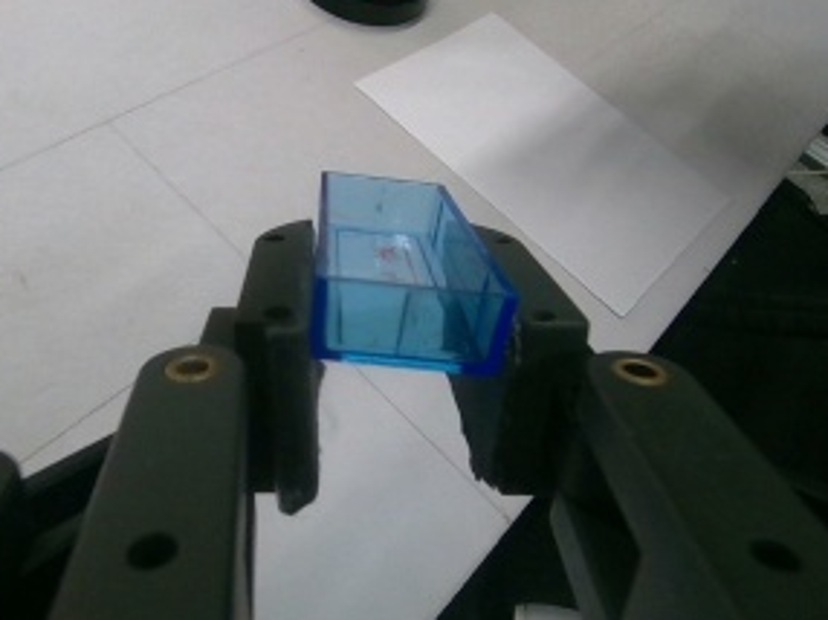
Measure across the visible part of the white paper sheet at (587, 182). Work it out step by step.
True size: about 14.4 cm
Edge pixels: (433, 47), (673, 257)
Size in the image = sqrt((673 - 433)^2 + (257 - 47)^2) = 319 px
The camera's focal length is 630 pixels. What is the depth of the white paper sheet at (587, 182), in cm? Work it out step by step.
Depth = focal length * true size / size in the image = 630 * 14.4 / 319 = 28.4 cm
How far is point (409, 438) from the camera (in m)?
0.195
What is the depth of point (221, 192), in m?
0.227
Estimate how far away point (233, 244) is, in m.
0.216
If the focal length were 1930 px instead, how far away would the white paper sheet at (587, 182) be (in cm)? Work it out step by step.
Depth = focal length * true size / size in the image = 1930 * 14.4 / 319 = 87.1 cm
